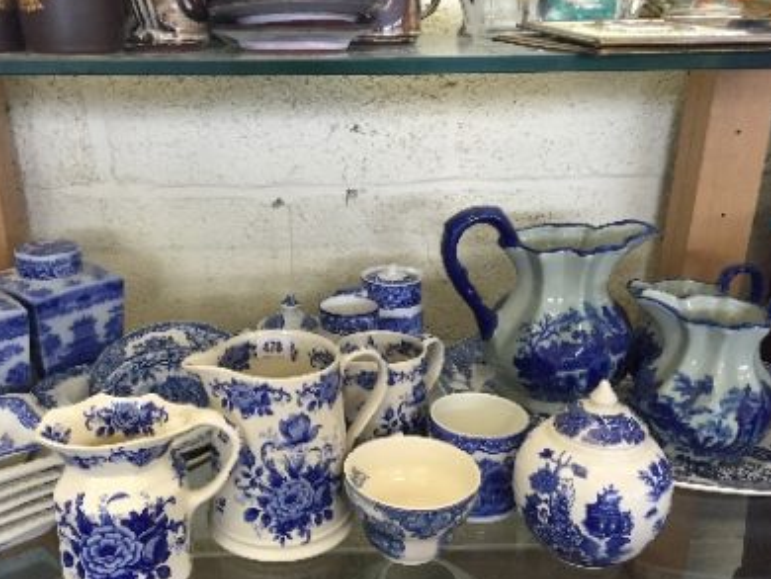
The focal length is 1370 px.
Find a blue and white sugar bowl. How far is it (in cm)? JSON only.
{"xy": [594, 483], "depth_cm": 96.0}
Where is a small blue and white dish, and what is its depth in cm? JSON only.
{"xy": [155, 362], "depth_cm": 109.9}
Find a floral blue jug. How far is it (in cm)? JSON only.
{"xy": [285, 439], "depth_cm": 97.6}
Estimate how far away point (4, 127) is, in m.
1.19
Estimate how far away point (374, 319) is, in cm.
110.0
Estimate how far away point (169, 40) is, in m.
1.00
